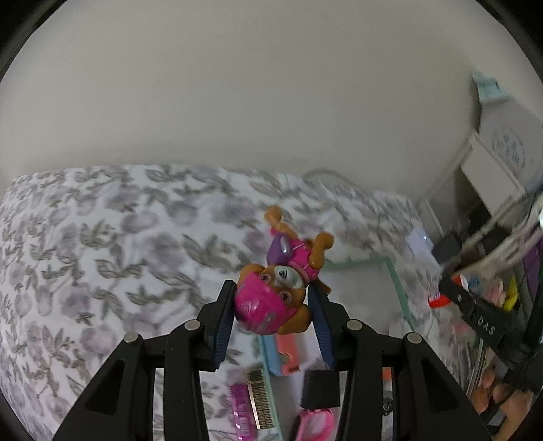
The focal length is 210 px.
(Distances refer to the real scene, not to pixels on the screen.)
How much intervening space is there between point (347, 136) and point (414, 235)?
9.82 inches

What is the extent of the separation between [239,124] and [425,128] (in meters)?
0.420

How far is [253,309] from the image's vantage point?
0.092 m

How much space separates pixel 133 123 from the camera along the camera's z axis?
30.8 cm

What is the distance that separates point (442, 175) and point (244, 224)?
0.569m

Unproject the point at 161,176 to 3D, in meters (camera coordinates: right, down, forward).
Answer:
(-0.207, -0.106, 0.345)

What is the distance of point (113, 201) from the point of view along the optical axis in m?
0.294

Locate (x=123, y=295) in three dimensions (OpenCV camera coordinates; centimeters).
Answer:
(-19.7, 8.4, 21.8)

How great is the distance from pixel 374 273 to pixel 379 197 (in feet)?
0.706

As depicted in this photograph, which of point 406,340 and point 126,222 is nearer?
point 406,340

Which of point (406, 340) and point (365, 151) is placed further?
point (365, 151)

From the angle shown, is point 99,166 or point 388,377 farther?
point 99,166

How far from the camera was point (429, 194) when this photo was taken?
49.0 cm

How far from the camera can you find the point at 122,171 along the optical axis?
335mm

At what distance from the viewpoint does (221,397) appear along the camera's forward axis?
0.589 ft

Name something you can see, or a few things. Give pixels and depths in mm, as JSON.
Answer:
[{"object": "floral cloth", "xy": [101, 254], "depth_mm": 238}, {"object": "black block", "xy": [321, 388], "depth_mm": 180}, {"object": "comb", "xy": [259, 400], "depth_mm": 175}]

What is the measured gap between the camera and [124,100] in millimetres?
264

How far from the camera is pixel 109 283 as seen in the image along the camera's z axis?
22.1 cm
